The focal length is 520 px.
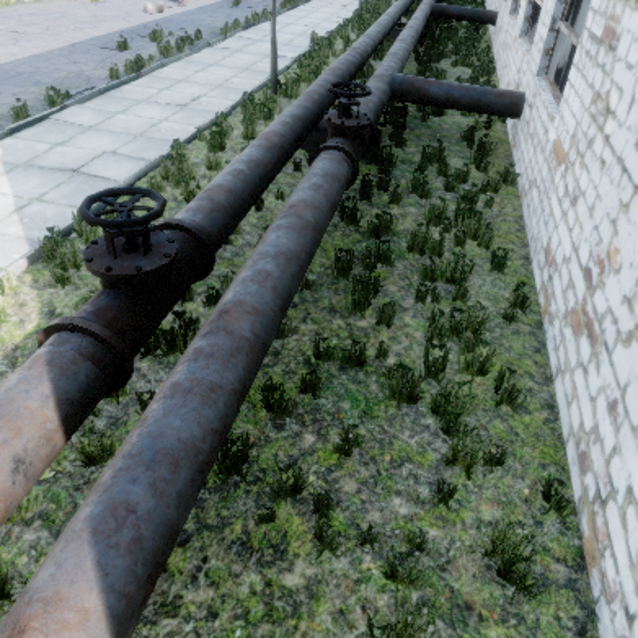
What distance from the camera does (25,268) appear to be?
6.91 metres

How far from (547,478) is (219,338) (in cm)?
321

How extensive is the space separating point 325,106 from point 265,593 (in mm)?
8058

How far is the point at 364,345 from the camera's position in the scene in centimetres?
558

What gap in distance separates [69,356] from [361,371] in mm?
2874

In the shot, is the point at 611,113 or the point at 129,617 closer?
the point at 129,617

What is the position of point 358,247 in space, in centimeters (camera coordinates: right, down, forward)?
(61, -109, 770)

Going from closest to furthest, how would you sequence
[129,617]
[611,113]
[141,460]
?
[129,617]
[141,460]
[611,113]

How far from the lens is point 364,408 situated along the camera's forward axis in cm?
535

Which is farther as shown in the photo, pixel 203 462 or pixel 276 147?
pixel 276 147

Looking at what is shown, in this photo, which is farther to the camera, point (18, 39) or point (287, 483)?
point (18, 39)

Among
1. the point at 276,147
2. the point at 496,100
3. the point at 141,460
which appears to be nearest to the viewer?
the point at 141,460

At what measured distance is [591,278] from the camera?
4.94 meters

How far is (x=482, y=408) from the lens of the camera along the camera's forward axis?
17.7ft

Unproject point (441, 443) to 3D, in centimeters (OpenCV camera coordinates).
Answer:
(120, 117, 506)

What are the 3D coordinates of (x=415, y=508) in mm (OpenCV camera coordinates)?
(840, 1577, 4548)

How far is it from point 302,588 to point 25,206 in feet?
22.7

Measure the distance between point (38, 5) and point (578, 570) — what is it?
80.7ft

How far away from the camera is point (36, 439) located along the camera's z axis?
11.8 feet

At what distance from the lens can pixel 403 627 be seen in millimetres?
3816

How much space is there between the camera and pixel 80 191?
8.58 m

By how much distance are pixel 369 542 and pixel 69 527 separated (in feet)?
7.23

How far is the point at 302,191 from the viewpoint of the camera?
20.3 ft
